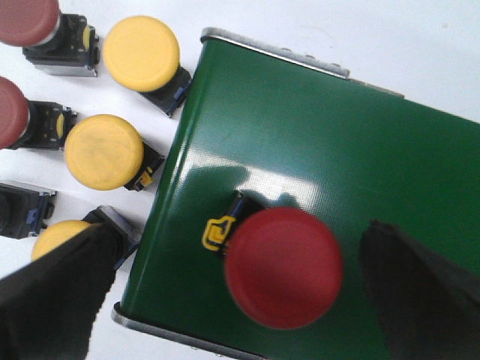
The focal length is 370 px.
Operator: I'd like to know the width of the red button. (Unit: cm) Digits only.
Robot: 4.6
Operator: What's the distance between the red button at (282, 266) and the white bench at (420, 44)? (Unit: cm) Digits only.
Robot: 21.9
Operator: How far from the camera would you say the white bench is? (Unit: cm) Digits only.
Robot: 27.4
